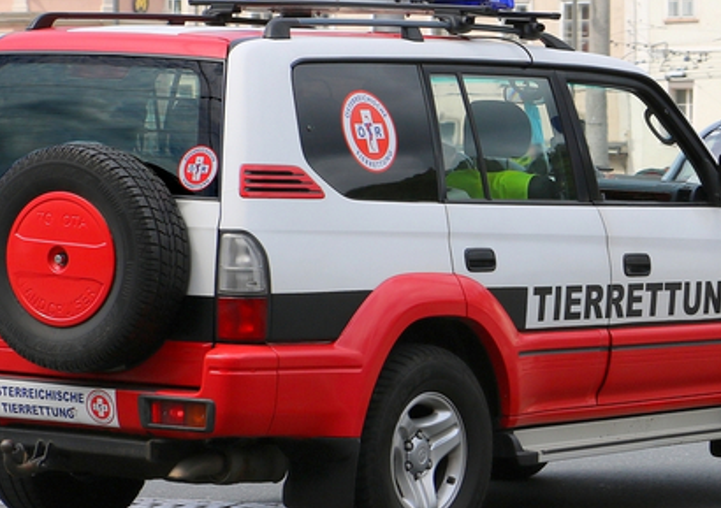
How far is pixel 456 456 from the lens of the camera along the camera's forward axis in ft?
24.2

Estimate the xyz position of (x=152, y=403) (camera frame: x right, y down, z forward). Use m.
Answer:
(-0.67, 0.48, 6.72)

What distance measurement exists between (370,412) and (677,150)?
7.95 feet

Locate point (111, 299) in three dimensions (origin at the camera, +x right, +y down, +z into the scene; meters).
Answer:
(-0.80, 0.15, 6.70)

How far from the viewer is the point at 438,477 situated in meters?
7.38

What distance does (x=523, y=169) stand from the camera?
306 inches

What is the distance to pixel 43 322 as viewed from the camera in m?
6.89

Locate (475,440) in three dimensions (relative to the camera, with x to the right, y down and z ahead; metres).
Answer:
(0.41, 0.66, 7.40)

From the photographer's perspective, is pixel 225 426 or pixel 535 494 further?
pixel 535 494

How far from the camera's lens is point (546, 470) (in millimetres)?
10180

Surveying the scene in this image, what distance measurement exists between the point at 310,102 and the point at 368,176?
325 mm

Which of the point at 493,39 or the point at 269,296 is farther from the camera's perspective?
the point at 493,39

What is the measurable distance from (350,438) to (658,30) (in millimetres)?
63778

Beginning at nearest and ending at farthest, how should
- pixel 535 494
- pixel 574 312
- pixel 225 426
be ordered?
pixel 225 426 < pixel 574 312 < pixel 535 494

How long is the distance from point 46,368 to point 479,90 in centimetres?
196

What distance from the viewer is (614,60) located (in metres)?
8.42

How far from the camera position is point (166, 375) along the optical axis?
680 cm

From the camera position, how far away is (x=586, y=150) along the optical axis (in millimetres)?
8144

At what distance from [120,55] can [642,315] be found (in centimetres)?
233

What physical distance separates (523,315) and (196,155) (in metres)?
1.48

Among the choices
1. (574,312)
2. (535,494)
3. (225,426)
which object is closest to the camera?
(225,426)

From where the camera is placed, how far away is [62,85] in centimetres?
726
